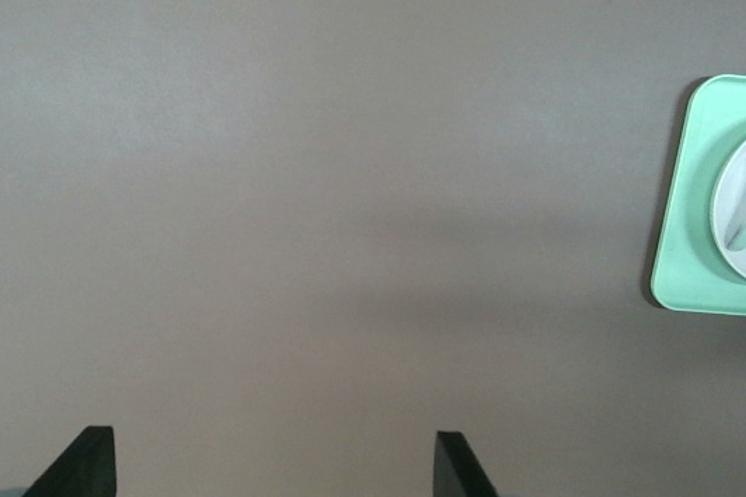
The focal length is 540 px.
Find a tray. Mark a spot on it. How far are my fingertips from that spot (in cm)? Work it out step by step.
Where the fingertips would meet: at (275, 461), depth ≈ 16.4 cm
Tray: at (690, 195), depth ≈ 61.2 cm
Forward = object depth − fingertip depth = 61.2 − 16.4 = 44.8 cm
Right of the fingertips ≈ 44.4 cm
Down from the fingertips ≈ -13.2 cm
Straight-line distance = √(forward² + right² + down²) = √(44.8² + 44.4² + (-13.2)²) = 64.4 cm
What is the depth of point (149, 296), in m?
0.623
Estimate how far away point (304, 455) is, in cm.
66.3
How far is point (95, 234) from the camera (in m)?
0.608
